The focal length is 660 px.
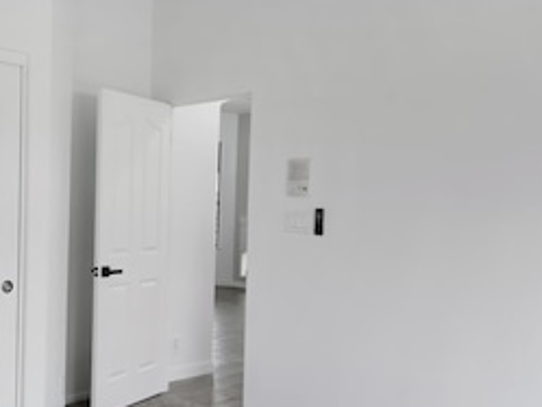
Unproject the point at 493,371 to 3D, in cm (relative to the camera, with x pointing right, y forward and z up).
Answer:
(96, 325, -77)

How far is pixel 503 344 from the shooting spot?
3.23m

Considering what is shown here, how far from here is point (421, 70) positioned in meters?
3.50

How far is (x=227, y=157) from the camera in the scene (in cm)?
1026

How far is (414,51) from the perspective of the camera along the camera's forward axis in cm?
352

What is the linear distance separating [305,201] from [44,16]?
5.76ft

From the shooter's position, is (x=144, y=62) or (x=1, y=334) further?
(x=144, y=62)

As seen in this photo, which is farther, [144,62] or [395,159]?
[144,62]

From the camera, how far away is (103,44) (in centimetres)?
439

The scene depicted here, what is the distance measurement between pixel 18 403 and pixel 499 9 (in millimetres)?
2933

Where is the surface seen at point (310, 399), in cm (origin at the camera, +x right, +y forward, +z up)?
(20, 382, -111)

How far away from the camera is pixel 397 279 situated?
11.6ft

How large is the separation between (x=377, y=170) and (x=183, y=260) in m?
1.88

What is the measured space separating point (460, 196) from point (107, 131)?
1.99m

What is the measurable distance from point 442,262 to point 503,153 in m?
0.57

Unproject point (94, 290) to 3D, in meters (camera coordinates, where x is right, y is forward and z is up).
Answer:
(-1.09, 3.92, -0.54)

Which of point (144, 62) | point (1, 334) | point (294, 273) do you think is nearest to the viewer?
point (1, 334)

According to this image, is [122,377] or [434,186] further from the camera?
[122,377]

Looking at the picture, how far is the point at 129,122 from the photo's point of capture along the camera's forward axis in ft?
13.6

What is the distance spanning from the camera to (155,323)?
4.43 m

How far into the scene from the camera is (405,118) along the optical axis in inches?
139

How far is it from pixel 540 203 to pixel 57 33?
2.42 m

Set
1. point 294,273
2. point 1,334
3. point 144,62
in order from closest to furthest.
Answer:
point 1,334 < point 294,273 < point 144,62
